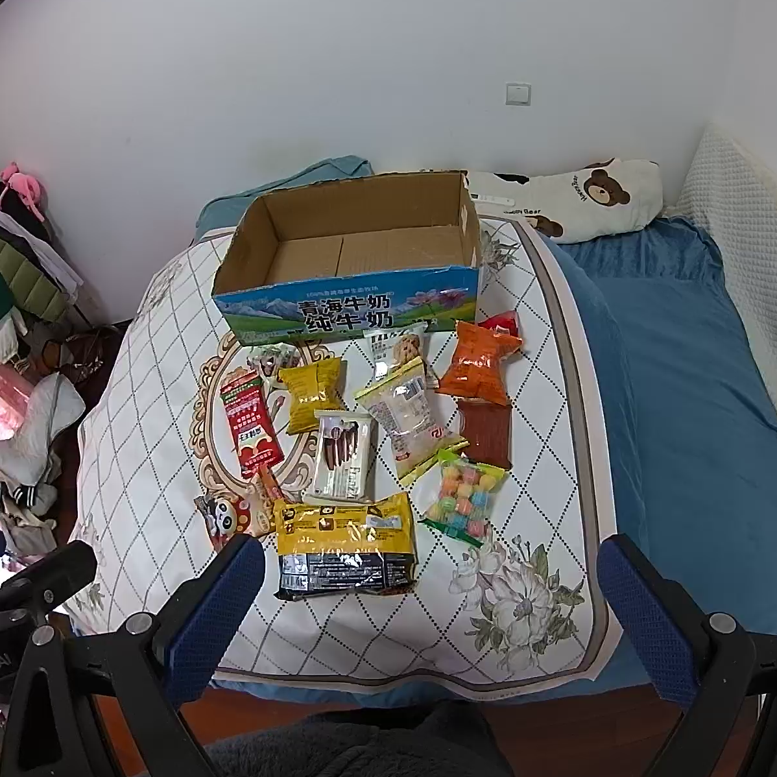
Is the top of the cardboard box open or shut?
The top of the cardboard box is open.
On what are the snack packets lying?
On a patterned white cloth
how long the object at pixel <343, 458> is?
0.096 meters
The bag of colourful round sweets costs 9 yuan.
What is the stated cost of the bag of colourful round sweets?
The stated cost of the bag is 9 yuan.
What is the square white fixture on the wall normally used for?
Switching a light on or off
Please check if the object at pixel <343, 458>'s width goes beyond 0.03 meters. Return a boolean.
true
